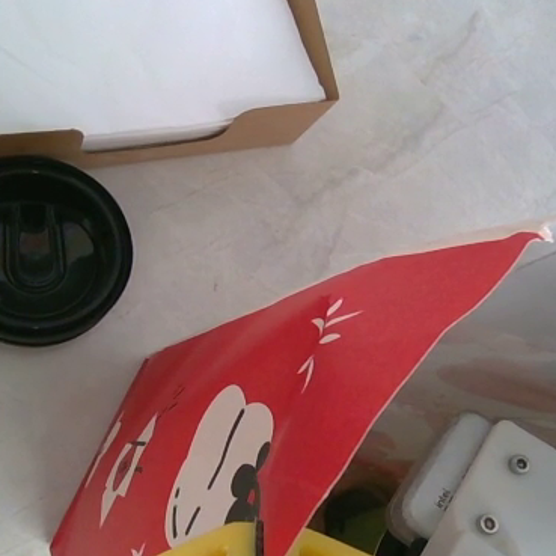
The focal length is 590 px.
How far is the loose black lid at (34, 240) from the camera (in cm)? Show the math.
Actual size ≈ 9.0 cm
Edges: (0, 159), (76, 337)
Apparent size = sqrt((76 - 0)^2 + (337 - 159)^2) = 194 px
Distance from the camera = focal length * actual size / apparent size = 590 * 9.0 / 194 = 27.4 cm
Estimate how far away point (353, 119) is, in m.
0.403
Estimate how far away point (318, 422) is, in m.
0.090
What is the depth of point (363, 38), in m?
0.416
